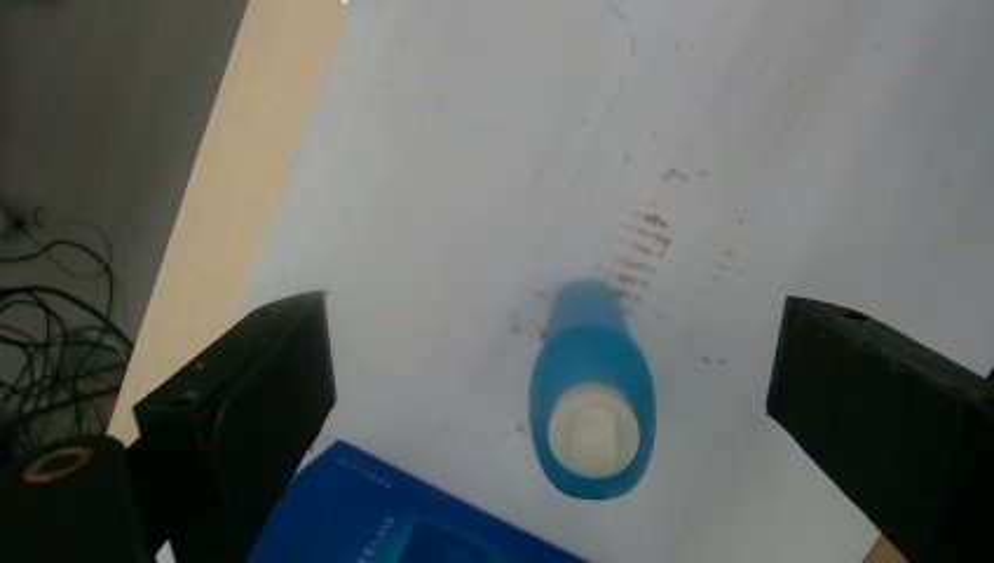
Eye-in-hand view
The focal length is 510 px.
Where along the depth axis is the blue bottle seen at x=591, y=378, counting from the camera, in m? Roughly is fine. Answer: 0.20 metres.
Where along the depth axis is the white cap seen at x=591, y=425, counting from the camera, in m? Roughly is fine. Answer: 0.19 metres.
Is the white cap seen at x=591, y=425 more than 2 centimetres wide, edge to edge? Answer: Yes.
